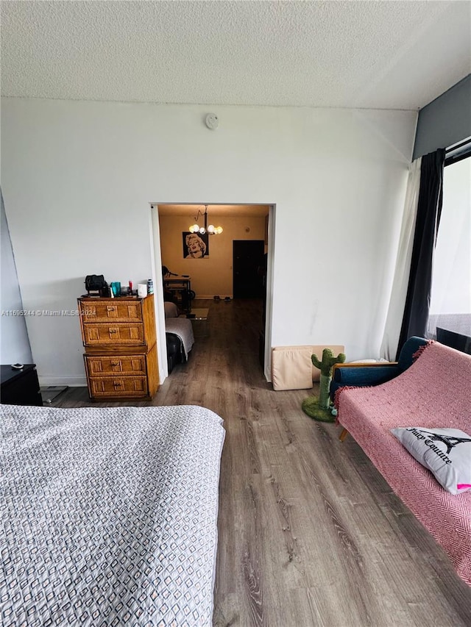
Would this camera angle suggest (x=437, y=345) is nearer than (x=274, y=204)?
Yes

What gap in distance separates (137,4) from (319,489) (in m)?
3.21

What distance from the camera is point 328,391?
2.50 meters

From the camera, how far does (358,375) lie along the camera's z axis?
2.18m

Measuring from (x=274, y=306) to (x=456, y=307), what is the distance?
5.60 ft

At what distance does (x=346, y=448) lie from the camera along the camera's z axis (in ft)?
6.68

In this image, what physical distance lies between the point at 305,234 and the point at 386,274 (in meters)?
1.09

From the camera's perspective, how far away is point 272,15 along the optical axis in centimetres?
157

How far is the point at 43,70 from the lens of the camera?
205 centimetres

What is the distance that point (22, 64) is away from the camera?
1.97m

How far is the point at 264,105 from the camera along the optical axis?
251 centimetres

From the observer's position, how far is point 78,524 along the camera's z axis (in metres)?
0.89

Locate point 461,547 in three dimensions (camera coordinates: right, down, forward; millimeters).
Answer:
(933, 968, 1047)

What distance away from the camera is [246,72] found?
2047mm

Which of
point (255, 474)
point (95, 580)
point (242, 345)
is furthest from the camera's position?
point (242, 345)

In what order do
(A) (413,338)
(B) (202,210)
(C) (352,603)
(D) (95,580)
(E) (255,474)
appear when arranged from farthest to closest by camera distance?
(B) (202,210), (A) (413,338), (E) (255,474), (C) (352,603), (D) (95,580)

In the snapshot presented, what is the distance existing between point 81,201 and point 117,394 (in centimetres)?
205

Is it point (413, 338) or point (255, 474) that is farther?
point (413, 338)

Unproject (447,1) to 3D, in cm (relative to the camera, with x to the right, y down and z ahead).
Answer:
(124, -183, 149)

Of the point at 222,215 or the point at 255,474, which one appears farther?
the point at 222,215

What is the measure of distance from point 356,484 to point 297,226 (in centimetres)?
239

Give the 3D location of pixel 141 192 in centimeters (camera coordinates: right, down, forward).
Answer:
(-98, -126, 264)

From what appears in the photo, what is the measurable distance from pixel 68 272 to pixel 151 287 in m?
0.91
